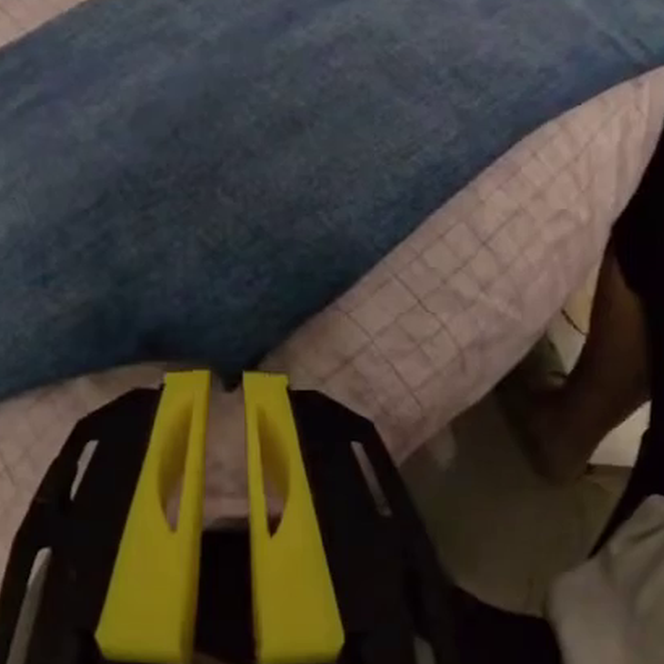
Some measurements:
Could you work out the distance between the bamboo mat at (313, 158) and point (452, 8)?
I don't see any bamboo mat in this image.

distance from camera to the blue jeans at (219, 122)?
About 34.5 cm.

